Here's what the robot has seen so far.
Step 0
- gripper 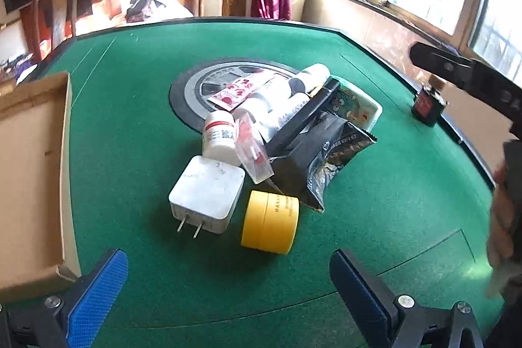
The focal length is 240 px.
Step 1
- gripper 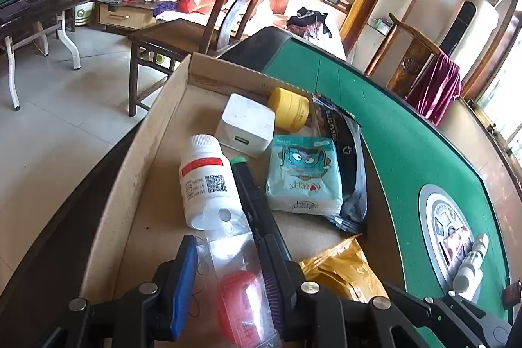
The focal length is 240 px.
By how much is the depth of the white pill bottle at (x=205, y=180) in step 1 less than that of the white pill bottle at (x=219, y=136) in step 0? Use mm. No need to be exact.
55mm.
